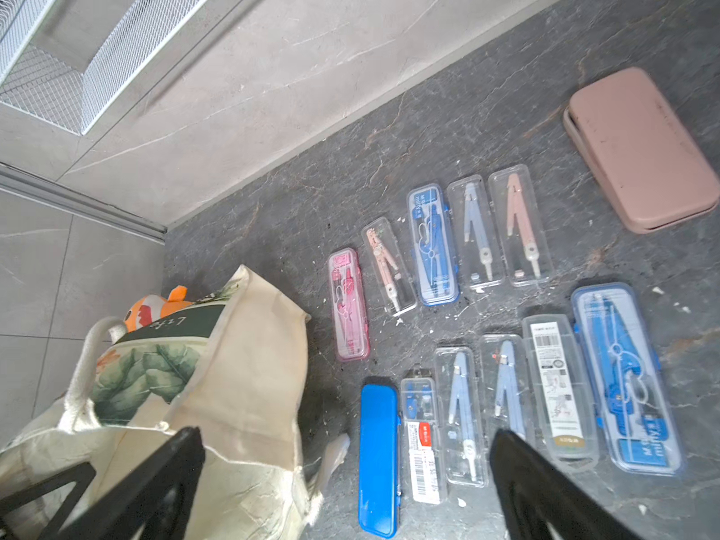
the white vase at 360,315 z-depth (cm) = not in frame
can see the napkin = no
distance from camera to the cream canvas bag at 234,374 (cm) = 31.3
farther from camera (the point at 111,294 vs the pink case at 640,150) = point at 111,294
